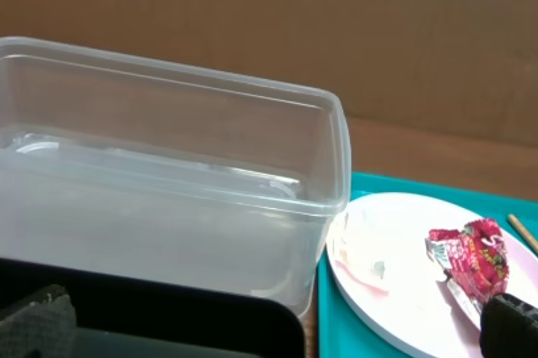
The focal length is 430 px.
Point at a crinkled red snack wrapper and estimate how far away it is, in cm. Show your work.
Pixel: (470, 250)
Edges: (446, 271), (505, 257)
Apparent size = √((505 − 446)² + (271 − 257)²) = 61 px
Physical size ≈ 4.9 cm
Depth = focal length × physical size / apparent size = 430 × 4.9 / 61 = 34.5 cm
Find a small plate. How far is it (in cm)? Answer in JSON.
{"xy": [412, 313], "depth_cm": 30.9}
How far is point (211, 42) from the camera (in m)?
0.588
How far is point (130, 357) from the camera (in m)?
0.250
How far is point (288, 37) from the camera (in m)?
0.576
